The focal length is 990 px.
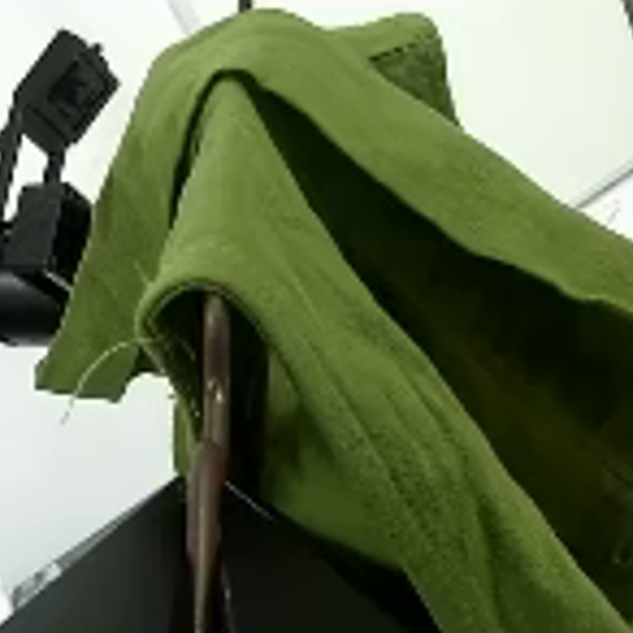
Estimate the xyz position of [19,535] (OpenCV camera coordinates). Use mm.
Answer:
(-354, 262, 1145)

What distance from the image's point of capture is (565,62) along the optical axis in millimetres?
1190

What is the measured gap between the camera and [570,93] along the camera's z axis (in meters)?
1.200

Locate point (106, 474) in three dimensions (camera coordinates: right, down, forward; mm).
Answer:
(-250, 189, 1162)

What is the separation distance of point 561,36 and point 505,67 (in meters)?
0.074

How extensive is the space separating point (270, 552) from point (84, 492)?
108.4 centimetres

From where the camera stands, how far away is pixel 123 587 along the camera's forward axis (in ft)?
0.383

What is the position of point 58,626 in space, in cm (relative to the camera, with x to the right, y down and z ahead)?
(-2.9, 3.5, 10.7)

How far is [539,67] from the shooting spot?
1178mm

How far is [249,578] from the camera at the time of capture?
117 millimetres

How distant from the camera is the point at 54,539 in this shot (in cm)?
115.8

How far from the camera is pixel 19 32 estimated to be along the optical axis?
970mm

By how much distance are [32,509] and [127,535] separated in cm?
107.4

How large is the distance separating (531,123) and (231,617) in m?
1.138

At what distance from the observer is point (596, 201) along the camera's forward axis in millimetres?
1217

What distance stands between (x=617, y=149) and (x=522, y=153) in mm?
126

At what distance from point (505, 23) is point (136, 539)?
1.100 m

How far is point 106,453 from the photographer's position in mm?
1156
